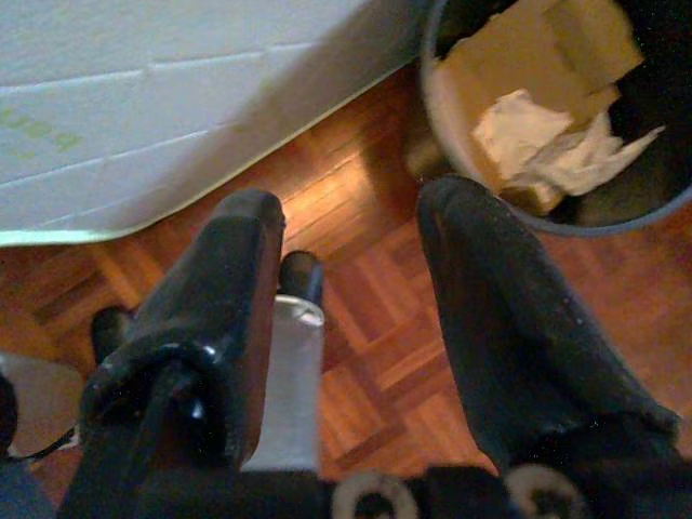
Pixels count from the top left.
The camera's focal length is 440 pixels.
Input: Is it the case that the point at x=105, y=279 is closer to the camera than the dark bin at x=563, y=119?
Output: No.
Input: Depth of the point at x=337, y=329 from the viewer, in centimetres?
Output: 67.8 cm.
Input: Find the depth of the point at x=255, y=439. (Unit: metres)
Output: 0.076 m.
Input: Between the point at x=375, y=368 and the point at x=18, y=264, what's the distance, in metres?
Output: 0.537 m.
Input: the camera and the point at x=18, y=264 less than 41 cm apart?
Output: No.
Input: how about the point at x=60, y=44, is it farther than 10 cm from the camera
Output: Yes.
